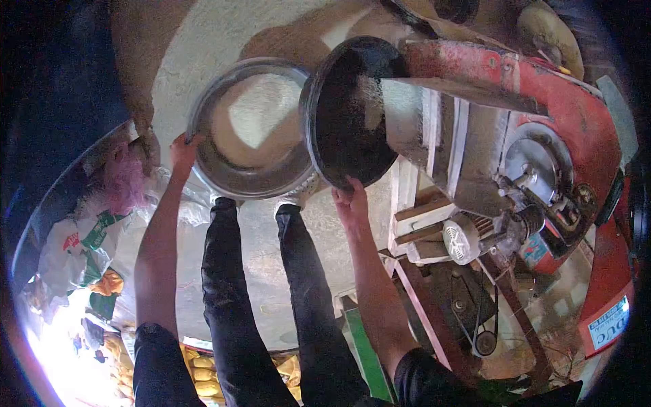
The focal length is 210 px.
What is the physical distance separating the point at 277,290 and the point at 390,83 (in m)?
1.38

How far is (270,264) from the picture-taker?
3.703 feet

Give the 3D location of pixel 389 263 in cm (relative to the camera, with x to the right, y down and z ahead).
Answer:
(43.7, 40.5, 133.7)

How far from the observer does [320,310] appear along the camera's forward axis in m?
0.46

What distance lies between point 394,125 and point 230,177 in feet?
1.67

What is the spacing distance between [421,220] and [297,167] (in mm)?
684

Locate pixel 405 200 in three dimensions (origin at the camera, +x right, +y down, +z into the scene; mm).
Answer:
(385, -17, 949)

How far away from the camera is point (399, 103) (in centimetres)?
43.6

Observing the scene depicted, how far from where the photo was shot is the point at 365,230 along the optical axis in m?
0.48

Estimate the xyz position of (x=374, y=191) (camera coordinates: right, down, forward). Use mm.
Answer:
(233, -58, 972)

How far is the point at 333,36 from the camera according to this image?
49.1cm

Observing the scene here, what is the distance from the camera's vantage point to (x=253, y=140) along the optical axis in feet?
1.95

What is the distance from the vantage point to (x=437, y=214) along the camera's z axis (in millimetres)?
985

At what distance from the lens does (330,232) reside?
3.498 ft

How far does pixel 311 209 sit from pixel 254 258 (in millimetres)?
446

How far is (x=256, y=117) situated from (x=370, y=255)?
19.29 inches

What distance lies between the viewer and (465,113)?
0.22m
